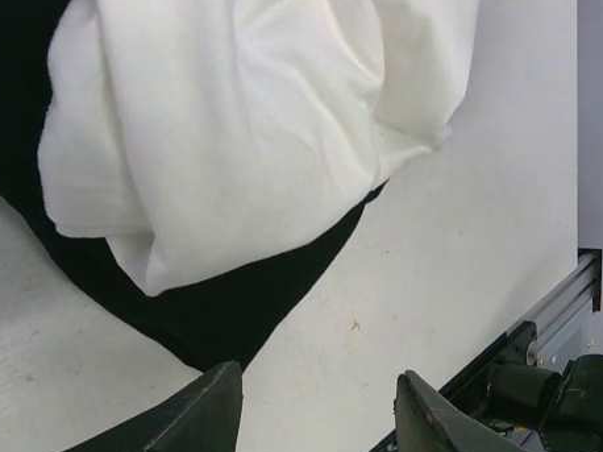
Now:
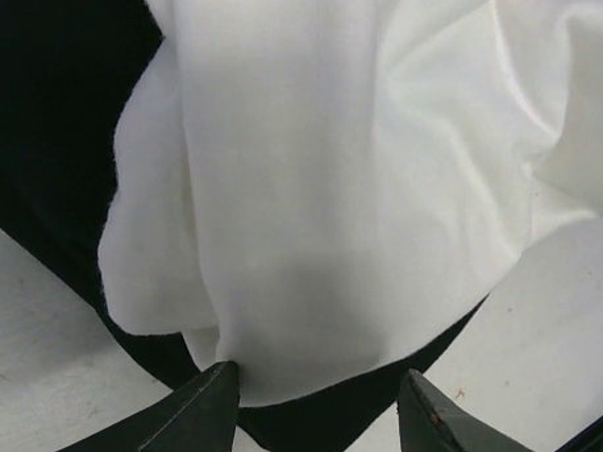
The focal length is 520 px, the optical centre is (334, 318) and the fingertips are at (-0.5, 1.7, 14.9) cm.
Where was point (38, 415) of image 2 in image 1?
out of view
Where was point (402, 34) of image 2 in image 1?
[248, 5]
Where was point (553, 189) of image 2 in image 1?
[392, 130]
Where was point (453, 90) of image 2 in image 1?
[294, 45]
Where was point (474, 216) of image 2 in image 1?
[328, 140]
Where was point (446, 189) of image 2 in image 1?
[302, 114]
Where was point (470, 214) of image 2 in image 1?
[325, 137]
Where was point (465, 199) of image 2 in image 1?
[319, 126]
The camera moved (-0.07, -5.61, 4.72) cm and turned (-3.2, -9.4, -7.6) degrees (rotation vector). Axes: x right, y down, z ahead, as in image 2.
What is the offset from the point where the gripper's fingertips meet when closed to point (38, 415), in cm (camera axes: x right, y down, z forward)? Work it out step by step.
In image 1: out of view, so can't triangulate
Depth: about 18.1 cm
Right of the camera = (x - centre x) * depth / focal length = (38 - 334) * 18.1 / 520 = -10.3 cm
Down from the camera = (y - centre y) * depth / focal length = (415 - 318) * 18.1 / 520 = 3.4 cm
From the fingertips = (right, down, depth) - fingertips = (-10.3, 3.4, 18.1) - (-0.5, 1.7, 14.9) = (-9.8, 1.7, 3.2) cm
Would closing now pinch that exact spot? no
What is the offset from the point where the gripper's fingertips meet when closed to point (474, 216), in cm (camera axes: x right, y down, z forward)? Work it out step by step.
In image 1: (328, 140)
Lens distortion: small
Corrected for the turn = (328, 140) rotated by (3.2, 9.4, 7.6) degrees = (441, 110)
Shift in y = 110 - 216 = -106 px
Pixels from centre = 110 - 318 = -208 px
Depth = (focal length * move down - pixels from centre * move ahead) / shift = (520 * (-5.61) - (-208) * 4.72) / (-106) = (-2917.2 - (-981.76)) / (-106) = -1935.44 / (-106) = 18.3 cm
Right of the camera = (x - centre x) * depth / focal length = (474 - 334) * 18.3 / 520 = 4.9 cm
Down from the camera = (y - centre y) * depth / focal length = (216 - 318) * 18.3 / 520 = -3.6 cm
From the fingertips = (right, down, depth) - fingertips = (4.9, -3.6, 18.3) - (-0.5, 1.7, 14.9) = (5.4, -5.3, 3.4) cm
Would closing now pinch that exact spot? no
